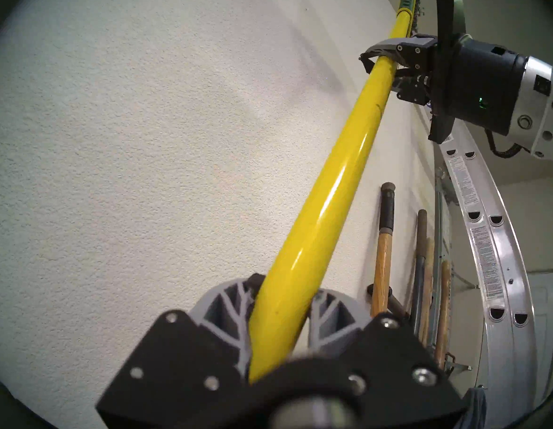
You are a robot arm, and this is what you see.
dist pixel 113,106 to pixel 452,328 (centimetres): 277
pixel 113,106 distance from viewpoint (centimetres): 23
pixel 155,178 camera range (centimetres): 26
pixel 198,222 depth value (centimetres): 29
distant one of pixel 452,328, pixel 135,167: pixel 452,328
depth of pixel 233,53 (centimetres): 36
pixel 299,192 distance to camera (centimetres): 42
